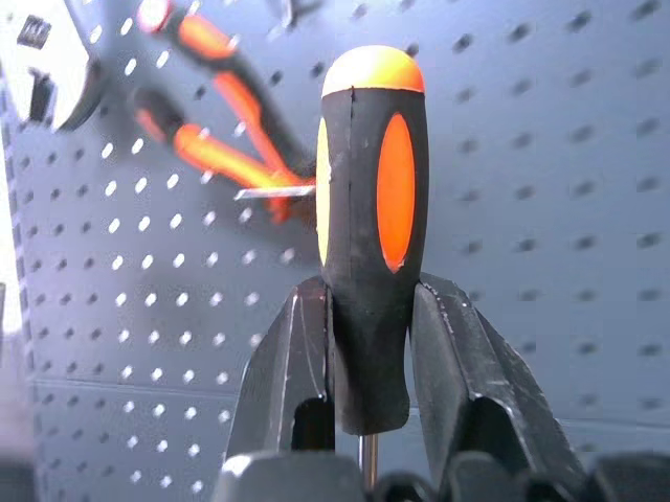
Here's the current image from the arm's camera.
The spot at (647, 159) or the spot at (70, 250), farther from camera?
(A) the spot at (647, 159)
(B) the spot at (70, 250)
(B)
Give me the depth of the spot at (317, 69).
(A) 425 mm
(B) 215 mm
(C) 1663 mm
(D) 840 mm
(B)
Which is closer: the spot at (593, 186), the spot at (446, 449)?
(A) the spot at (593, 186)
(B) the spot at (446, 449)
(B)
Tell me the distance from the camera to the spot at (400, 27).
(A) 201 mm
(B) 385 mm
(A)
What is the distance between the camera and the spot at (551, 265)?
(A) 187 mm
(B) 48 mm
(C) 94 mm
(D) 371 mm
(A)
If you measured straight from the spot at (647, 159) to the spot at (317, 69) with a ruler, what would you get?
(A) 87 mm
(B) 288 mm
(C) 159 mm
(C)
